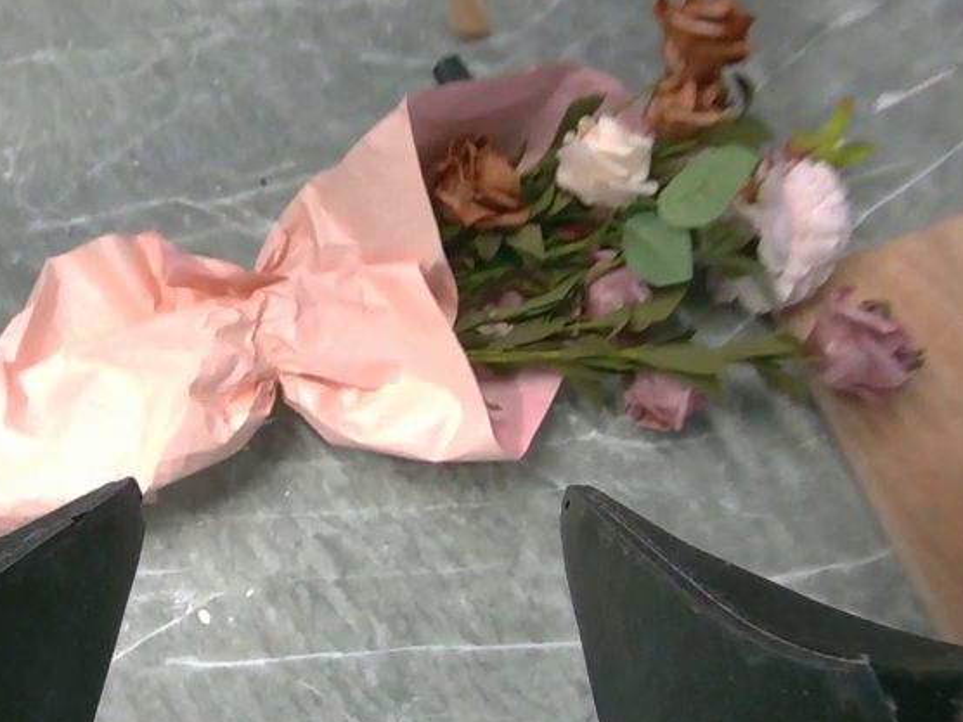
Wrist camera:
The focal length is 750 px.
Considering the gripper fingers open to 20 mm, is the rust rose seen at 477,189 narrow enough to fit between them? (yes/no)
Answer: no
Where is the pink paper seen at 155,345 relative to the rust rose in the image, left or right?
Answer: left
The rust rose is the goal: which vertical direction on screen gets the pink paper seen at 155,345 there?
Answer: up
